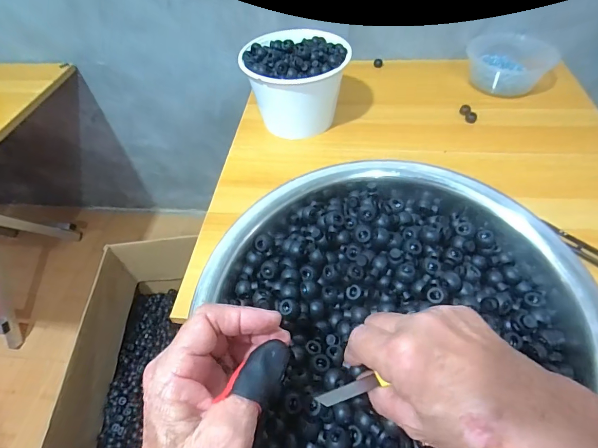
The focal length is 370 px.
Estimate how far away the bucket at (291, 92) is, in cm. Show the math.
Edges: (237, 59), (350, 59)
Physical size ≈ 18.2 cm
Size in pixels = 350 - 237 = 113 px
Depth = focal length · physical size / size in pixels = 370 · 18.2 / 113 = 59.6 cm
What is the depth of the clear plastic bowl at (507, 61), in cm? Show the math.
Edges: (467, 57), (560, 57)
Physical size ≈ 17.2 cm
Size in pixels = 560 - 467 = 93 px
Depth = focal length · physical size / size in pixels = 370 · 17.2 / 93 = 68.4 cm
